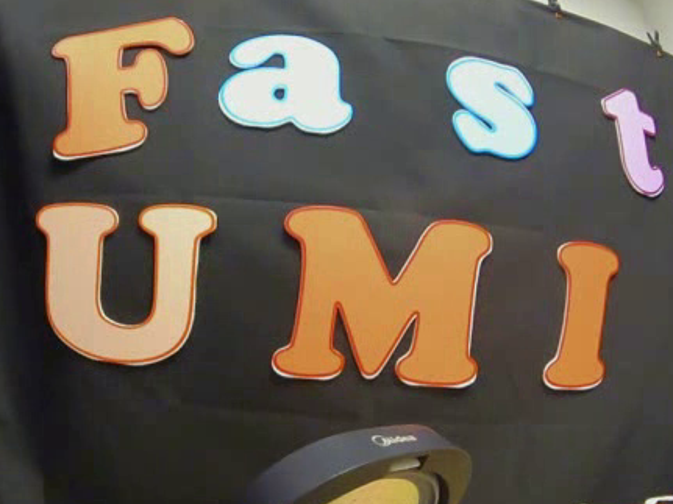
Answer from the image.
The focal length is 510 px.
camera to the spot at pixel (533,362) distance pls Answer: approx. 0.890 m
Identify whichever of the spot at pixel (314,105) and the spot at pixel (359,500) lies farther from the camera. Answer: the spot at pixel (314,105)
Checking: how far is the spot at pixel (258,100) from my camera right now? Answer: approx. 0.884 m
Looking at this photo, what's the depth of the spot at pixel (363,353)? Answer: approx. 0.848 m
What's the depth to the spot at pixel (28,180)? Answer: approx. 0.829 m
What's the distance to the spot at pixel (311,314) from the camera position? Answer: approx. 0.844 m
